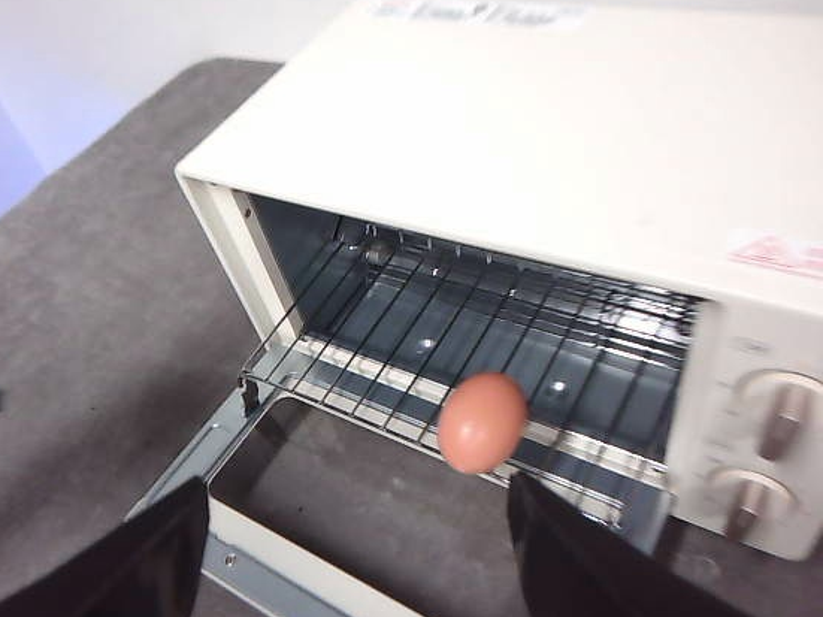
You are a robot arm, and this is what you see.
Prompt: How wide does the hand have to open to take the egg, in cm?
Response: 5.9 centimetres.

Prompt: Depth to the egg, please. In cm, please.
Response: 36.2 centimetres.

